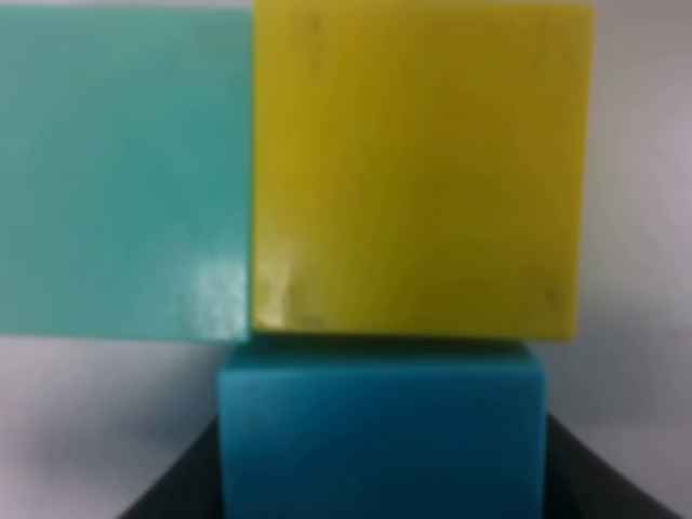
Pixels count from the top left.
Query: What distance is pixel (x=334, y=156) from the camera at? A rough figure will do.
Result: 74 mm
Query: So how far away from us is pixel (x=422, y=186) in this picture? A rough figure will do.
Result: 74 mm
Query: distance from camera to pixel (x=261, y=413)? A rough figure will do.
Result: 79 mm
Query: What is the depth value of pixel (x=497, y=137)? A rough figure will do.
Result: 74 mm
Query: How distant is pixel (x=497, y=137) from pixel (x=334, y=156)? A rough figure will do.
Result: 19 mm
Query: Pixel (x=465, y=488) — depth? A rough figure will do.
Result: 81 mm
